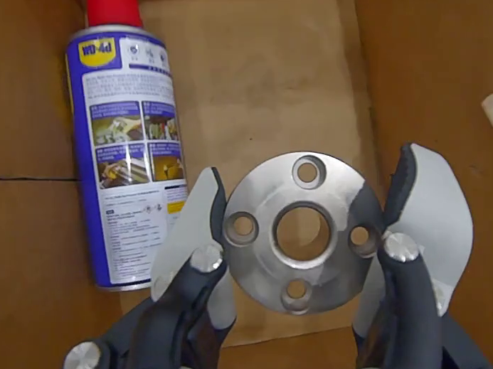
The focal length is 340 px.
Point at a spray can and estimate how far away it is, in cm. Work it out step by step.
Location: (126, 153)
Opposite edges: (74, 143), (178, 129)
Span in pixels = √((178 − 74)² + (143 − 129)²) = 105 px
Actual span ≈ 6.0 cm
Depth = focal length × actual span / span in pixels = 340 × 6.0 / 105 = 19.4 cm
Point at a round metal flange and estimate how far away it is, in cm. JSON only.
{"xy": [302, 232], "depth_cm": 27.0}
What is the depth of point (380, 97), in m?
0.26
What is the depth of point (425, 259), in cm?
9.1
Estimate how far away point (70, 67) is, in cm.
20.0
